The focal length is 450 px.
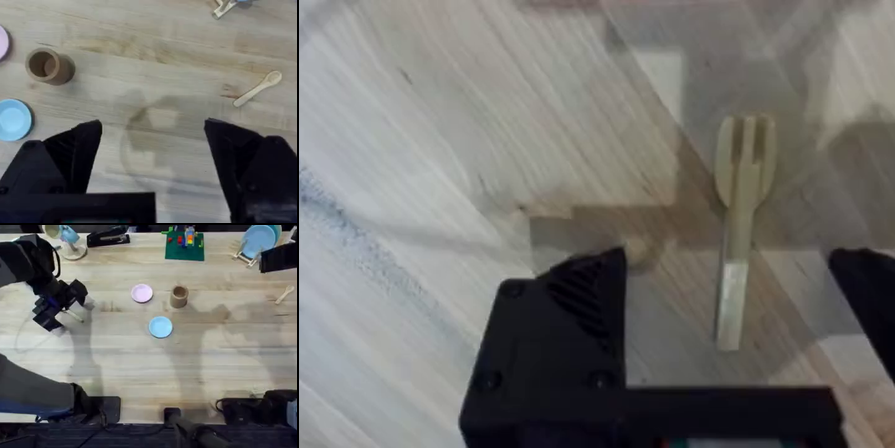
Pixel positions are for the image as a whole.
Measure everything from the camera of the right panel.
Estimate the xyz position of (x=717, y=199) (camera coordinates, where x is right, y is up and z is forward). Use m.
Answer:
(0.053, 0.011, 0.193)

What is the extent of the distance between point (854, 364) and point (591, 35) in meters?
0.202

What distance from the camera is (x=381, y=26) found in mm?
174

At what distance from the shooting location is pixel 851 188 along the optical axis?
0.619 feet

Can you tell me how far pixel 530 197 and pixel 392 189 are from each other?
0.058 meters

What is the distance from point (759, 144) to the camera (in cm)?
18.2

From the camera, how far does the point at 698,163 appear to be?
0.188m

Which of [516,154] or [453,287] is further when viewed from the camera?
[453,287]

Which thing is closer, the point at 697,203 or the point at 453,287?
the point at 697,203

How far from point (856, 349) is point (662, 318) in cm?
10.1

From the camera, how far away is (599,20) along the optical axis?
16.9cm

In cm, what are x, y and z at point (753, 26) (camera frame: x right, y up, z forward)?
(5.9, 7.4, 16.7)

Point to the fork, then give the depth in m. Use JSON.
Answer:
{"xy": [740, 218], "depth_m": 0.195}

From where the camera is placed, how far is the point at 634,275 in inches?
8.22

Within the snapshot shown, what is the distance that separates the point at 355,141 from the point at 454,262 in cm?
6.4

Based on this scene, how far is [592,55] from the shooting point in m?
0.174

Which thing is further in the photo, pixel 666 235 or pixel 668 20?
pixel 666 235

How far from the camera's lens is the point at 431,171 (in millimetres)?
195
